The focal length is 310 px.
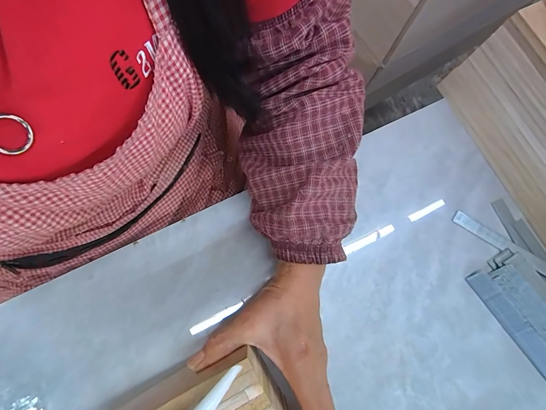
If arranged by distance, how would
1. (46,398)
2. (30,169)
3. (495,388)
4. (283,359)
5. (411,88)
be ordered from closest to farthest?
(30,169) → (283,359) → (46,398) → (495,388) → (411,88)

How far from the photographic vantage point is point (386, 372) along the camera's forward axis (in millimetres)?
308

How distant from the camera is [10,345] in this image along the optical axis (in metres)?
0.284

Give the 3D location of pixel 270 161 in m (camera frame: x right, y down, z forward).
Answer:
(-0.004, -0.041, 0.287)

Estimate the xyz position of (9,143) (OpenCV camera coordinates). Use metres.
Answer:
(-0.135, -0.031, 0.145)

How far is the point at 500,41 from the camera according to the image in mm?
300

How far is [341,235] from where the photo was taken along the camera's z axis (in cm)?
26.6

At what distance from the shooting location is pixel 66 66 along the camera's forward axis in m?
0.138

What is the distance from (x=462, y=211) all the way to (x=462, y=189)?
2.5 centimetres

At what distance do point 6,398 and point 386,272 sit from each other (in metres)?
0.395

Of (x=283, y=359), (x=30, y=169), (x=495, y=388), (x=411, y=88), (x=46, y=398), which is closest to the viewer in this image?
(x=30, y=169)

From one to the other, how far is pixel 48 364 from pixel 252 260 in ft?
0.740

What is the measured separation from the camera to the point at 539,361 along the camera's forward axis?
0.320 meters

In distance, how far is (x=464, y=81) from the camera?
347 millimetres

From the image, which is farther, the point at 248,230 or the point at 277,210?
the point at 248,230

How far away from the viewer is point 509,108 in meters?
0.322

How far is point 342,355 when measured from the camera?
30.9cm

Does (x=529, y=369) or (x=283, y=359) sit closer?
(x=283, y=359)

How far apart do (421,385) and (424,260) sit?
118mm

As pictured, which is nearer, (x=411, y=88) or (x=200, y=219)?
(x=200, y=219)

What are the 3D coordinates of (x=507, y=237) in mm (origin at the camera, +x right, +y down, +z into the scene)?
(242, 34, 347)

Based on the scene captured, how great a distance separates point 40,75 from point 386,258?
1.059ft

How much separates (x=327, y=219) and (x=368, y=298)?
11.7 cm
